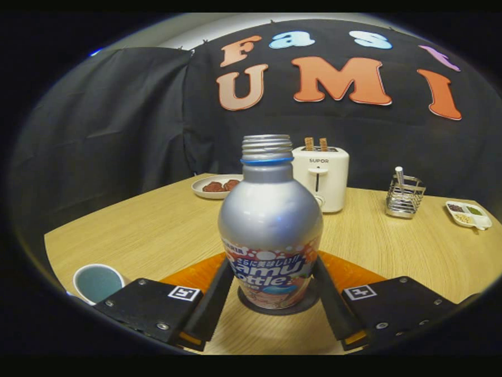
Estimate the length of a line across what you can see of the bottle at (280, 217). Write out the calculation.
True size ≈ 6.0 cm
Endpoints: (221, 234), (319, 207)
Size in the image = √((319 − 221)² + (234 − 207)²) = 102 px
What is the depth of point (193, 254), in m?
0.276
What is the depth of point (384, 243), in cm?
27.5
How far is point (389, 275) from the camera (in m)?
0.197
